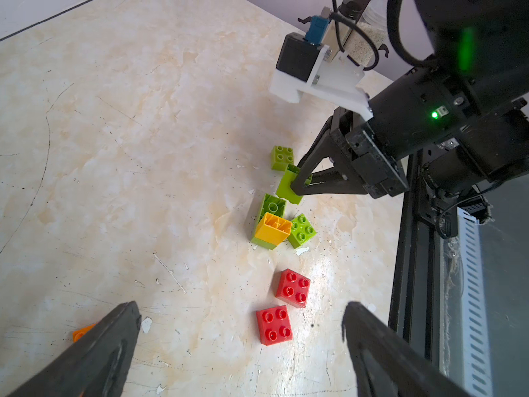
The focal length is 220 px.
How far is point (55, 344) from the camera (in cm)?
21.2
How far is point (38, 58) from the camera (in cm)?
36.0
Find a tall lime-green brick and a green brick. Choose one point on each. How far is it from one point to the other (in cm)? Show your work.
Tall lime-green brick: pixel (304, 232), depth ≈ 29.6 cm
Green brick: pixel (286, 193), depth ≈ 27.2 cm
Gap in the image plane ≈ 5.7 cm
Depth gap = 29.6 - 27.2 = 2.4 cm
Straight-line distance = √(gap in the image plane² + depth gap²) = √(5.7² + 2.4²) = 6.2 cm
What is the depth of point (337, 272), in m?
0.30
